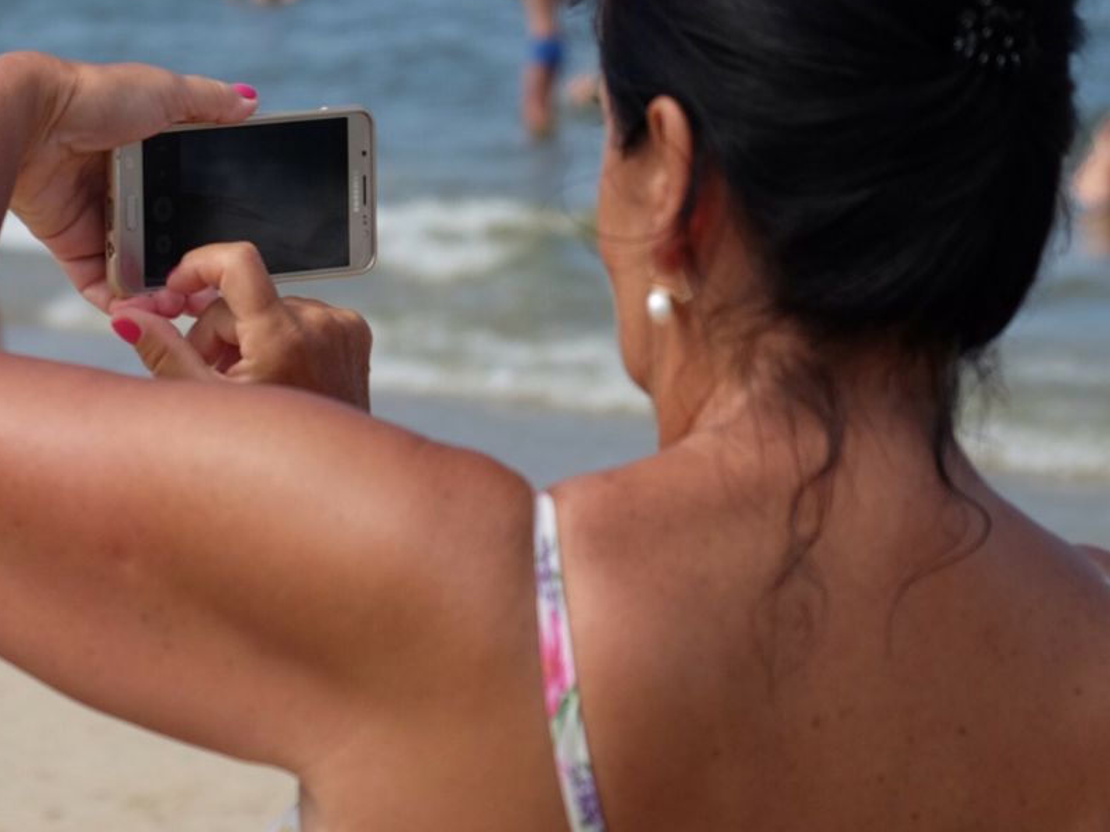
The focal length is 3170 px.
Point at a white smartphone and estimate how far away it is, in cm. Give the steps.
Position in the image: (249, 197)
Edge pixels: (111, 211), (373, 180)
Span in the image = √((373 − 111)² + (211 − 180)²) = 264 px
Real span ≈ 14.0 cm
Depth = focal length × real span / span in the image = 3170 × 14.0 / 264 = 168.1 cm
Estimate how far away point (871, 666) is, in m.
1.367
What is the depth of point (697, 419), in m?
1.404
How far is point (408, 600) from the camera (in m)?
1.306
